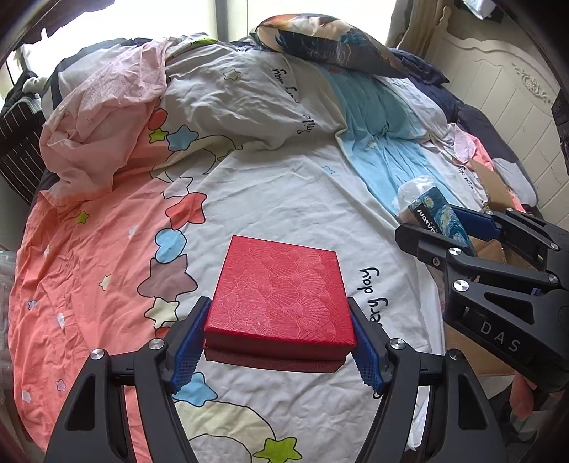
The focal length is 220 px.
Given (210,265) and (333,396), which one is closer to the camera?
(333,396)

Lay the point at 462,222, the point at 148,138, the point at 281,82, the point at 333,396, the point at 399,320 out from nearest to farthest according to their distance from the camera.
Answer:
the point at 462,222, the point at 333,396, the point at 399,320, the point at 148,138, the point at 281,82

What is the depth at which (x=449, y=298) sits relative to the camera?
0.06 m

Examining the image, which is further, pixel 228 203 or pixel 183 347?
pixel 228 203

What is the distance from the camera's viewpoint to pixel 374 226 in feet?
1.14

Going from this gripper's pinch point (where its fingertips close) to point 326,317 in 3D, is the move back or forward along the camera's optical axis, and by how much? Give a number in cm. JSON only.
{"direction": "back", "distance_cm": 3.8}

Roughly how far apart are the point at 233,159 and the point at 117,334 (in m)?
0.36

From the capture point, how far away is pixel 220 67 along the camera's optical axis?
323 mm

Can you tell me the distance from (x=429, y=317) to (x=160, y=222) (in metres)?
0.47

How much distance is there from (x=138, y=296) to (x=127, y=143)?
28.5cm

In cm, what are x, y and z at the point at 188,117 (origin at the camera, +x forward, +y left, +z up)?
(33.5, 16.2, 23.4)

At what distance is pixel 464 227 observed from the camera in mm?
116

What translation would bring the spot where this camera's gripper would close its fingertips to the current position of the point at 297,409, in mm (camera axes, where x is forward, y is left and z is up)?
(97, -29, -182)

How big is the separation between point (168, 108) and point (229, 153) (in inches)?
6.35

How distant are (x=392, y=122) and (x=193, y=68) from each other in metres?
0.50

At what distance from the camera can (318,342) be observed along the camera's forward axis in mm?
82

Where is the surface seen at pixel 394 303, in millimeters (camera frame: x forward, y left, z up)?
(293, -181, -91)

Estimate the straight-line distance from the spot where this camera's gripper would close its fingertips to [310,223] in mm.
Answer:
232

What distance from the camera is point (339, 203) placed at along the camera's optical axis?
0.36m

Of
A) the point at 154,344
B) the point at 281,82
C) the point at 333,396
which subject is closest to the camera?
the point at 154,344

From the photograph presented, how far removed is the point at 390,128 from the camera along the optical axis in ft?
1.54

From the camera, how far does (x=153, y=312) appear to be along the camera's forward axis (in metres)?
0.27

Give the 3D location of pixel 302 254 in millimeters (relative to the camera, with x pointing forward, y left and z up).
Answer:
(125, -15, -6)

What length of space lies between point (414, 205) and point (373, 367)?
3.85 inches

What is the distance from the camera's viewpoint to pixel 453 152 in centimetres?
47.6

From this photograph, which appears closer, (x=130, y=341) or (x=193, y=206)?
(x=130, y=341)

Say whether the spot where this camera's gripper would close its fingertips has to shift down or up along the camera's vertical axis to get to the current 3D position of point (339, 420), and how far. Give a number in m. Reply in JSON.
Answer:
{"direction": "down", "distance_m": 0.204}
